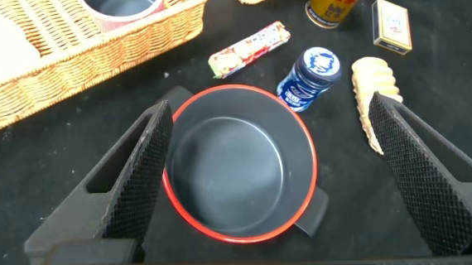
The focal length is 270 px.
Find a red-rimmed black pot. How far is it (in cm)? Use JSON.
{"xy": [240, 173], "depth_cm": 30.2}
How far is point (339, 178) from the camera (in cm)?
33.5
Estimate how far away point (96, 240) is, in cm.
6.2
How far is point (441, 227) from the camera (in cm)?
7.8
